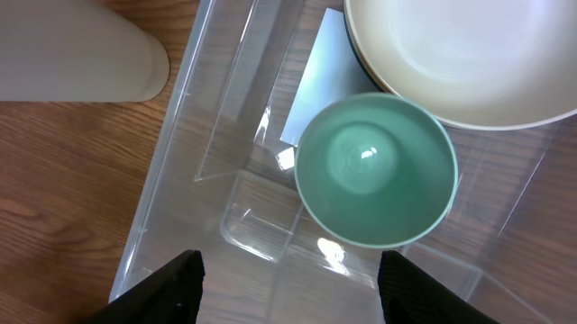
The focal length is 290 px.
Reaching the white bowl seen at (473, 57) means the fingers travel 136 millimeters right, 52 millimeters up and 153 millimeters forward.
The distance from the fingertips to the green cup seen at (375, 166) is 116 millimeters.
